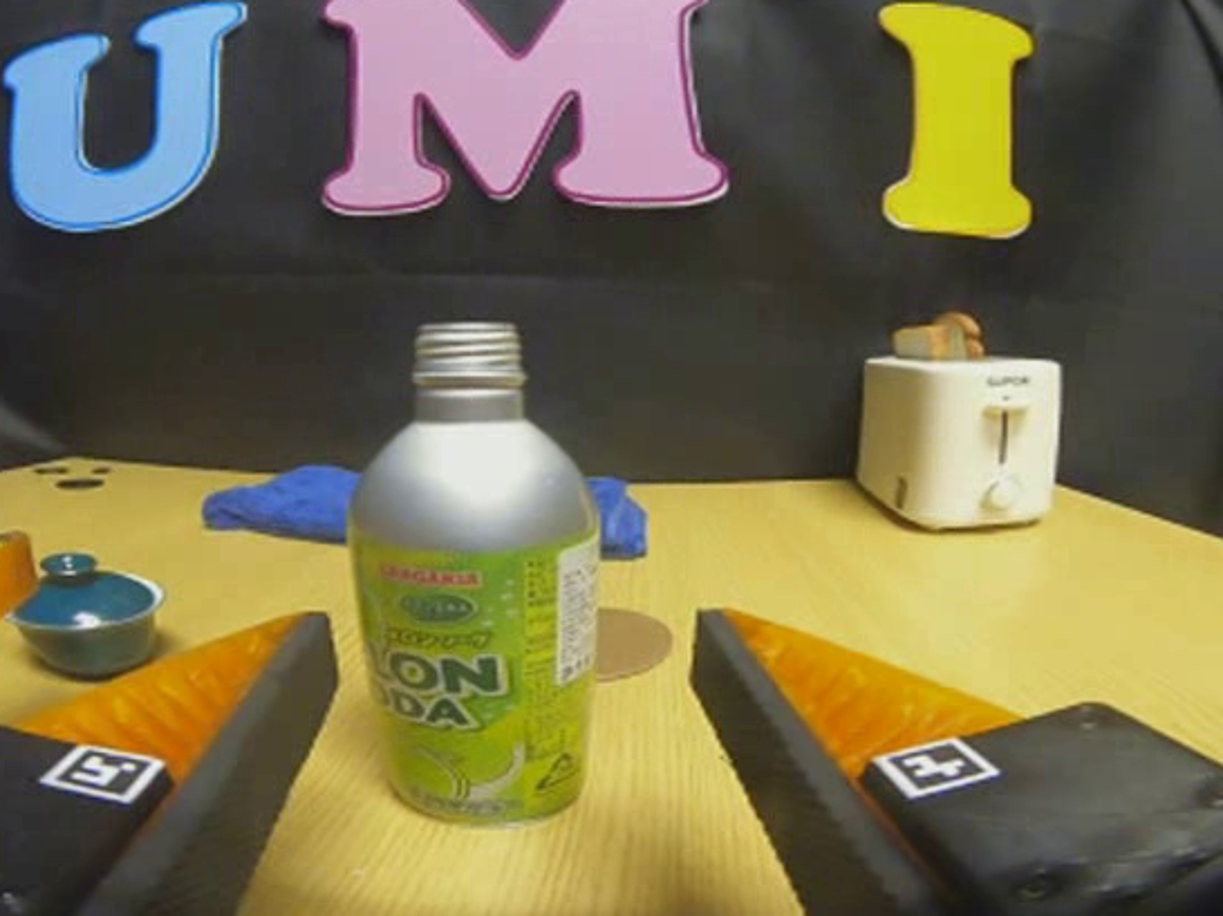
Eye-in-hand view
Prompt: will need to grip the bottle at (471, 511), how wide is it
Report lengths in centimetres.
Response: ~6.0 centimetres.

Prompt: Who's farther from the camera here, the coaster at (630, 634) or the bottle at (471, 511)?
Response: The coaster.

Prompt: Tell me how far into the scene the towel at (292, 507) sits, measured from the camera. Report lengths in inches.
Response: ~21.2 inches.

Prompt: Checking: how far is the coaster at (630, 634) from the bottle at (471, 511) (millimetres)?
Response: ~243 millimetres.

